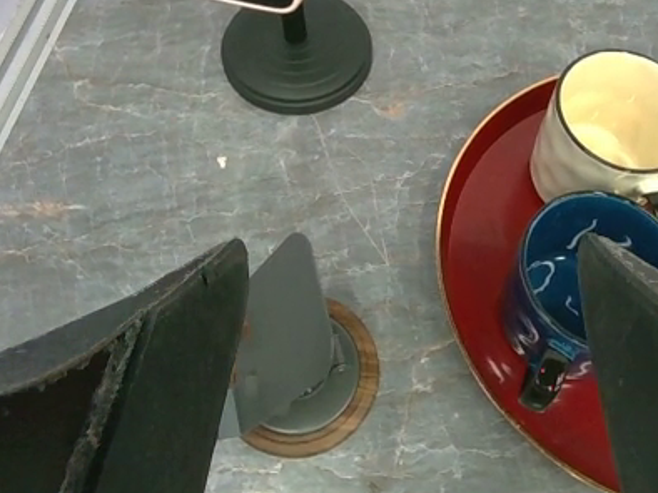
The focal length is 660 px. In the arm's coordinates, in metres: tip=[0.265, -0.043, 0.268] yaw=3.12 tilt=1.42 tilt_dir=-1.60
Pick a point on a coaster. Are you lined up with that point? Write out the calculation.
Coaster: pixel (358, 380)
Spot straight below the gripper: (380, 439)
Gap right in the image ≈ -0.015 m
Gap up in the image ≈ 0.031 m
Image right, in the arm's axes = (cos(yaw), sin(yaw)) = (cos(3.12), sin(3.12)) = (-1.000, 0.022)
Image up, in the arm's axes = (-sin(yaw), cos(yaw)) = (-0.022, -1.000)
Move = gap right × image right + gap up × image up = -0.015 × (-1.000, 0.022) + 0.031 × (-0.022, -1.000) = (0.014, -0.031) m
New position = tip + move = (0.265, -0.043) + (0.014, -0.031) = (0.279, -0.074) m
Length of the move = √(0.014² + (-0.031)²) = 0.034 m
Lined up (within 0.02 m)? 0.034 ≥ 0.02, so no
